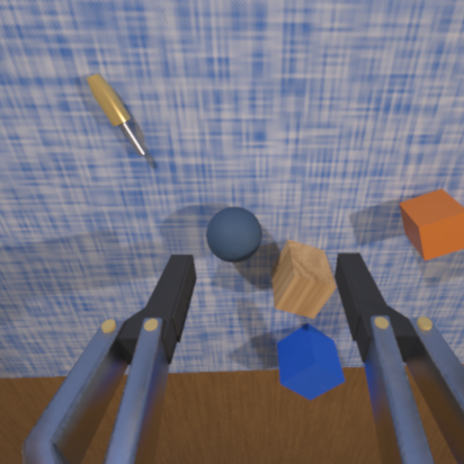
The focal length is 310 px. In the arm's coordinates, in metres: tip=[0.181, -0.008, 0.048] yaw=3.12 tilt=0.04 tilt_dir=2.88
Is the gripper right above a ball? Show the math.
Ball: pixel (234, 234)
Where the gripper would land: (262, 220)
Offset right in the image ≈ -0.015 m
Offset up in the image ≈ 0.010 m (measured in the arm's xy plane; from this camera angle, the point appears below the landing spot)
Image right, in the arm's axes = (cos(yaw), sin(yaw)) = (cos(3.12), sin(3.12)) = (-1.000, 0.022)
Image up, in the arm's axes = (-sin(yaw), cos(yaw)) = (-0.022, -1.000)
Move = offset right × image right + offset up × image up = -0.015 × (-1.000, 0.022) + 0.010 × (-0.022, -1.000) = (0.015, -0.010) m
Goal = tip + move = (0.181, -0.008) + (0.015, -0.010) = (0.196, -0.018) m
Distance to move = √(0.015² + (-0.010)²) = 0.018 m
Lined up (within 0.02 m)? 0.018 < 0.02, so yes
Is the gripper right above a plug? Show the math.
Plug: pixel (113, 108)
Where the gripper would land: (262, 220)
Offset right in the image ≈ -0.067 m
Offset up in the image ≈ 0.069 m
Image right, in the arm's axes = (cos(yaw), sin(yaw)) = (cos(3.12), sin(3.12)) = (-1.000, 0.022)
Image up, in the arm's axes = (-sin(yaw), cos(yaw)) = (-0.022, -1.000)
Move = offset right × image right + offset up × image up = -0.067 × (-1.000, 0.022) + 0.069 × (-0.022, -1.000) = (0.065, -0.070) m
Goal = tip + move = (0.181, -0.008) + (0.065, -0.070) = (0.246, -0.078) m
Distance to move = √(0.065² + (-0.070)²) = 0.096 m
Lined up (within 0.02 m)? 0.096 ≥ 0.02, so no
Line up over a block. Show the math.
Block: pixel (302, 279)
Where the gripper would land: (262, 220)
Offset right in the image ≈ 0.019 m
Offset up in the image ≈ -0.019 m
Image right, in the arm's axes = (cos(yaw), sin(yaw)) = (cos(3.12), sin(3.12)) = (-1.000, 0.022)
Image up, in the arm's axes = (-sin(yaw), cos(yaw)) = (-0.022, -1.000)
Move = offset right × image right + offset up × image up = 0.019 × (-1.000, 0.022) + (-0.019) × (-0.022, -1.000) = (-0.019, 0.019) m
Goal = tip + move = (0.181, -0.008) + (-0.019, 0.019) = (0.162, 0.011) m
Distance to move = √((-0.019)² + 0.019²) = 0.027 m
Lined up already (within 0.02 m)? 0.027 ≥ 0.02, so no
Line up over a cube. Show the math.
Cube: pixel (309, 362)
Where the gripper would land: (262, 220)
Offset right in the image ≈ 0.029 m
Offset up in the image ≈ -0.097 m
Image right, in the arm's axes = (cos(yaw), sin(yaw)) = (cos(3.12), sin(3.12)) = (-1.000, 0.022)
Image up, in the arm's axes = (-sin(yaw), cos(yaw)) = (-0.022, -1.000)
Move = offset right × image right + offset up × image up = 0.029 × (-1.000, 0.022) + (-0.097) × (-0.022, -1.000) = (-0.027, 0.098) m
Goal = tip + move = (0.181, -0.008) + (-0.027, 0.098) = (0.154, 0.090) m
Distance to move = √((-0.027)² + 0.098²) = 0.102 m
Lined up already (within 0.02 m)? 0.102 ≥ 0.02, so no
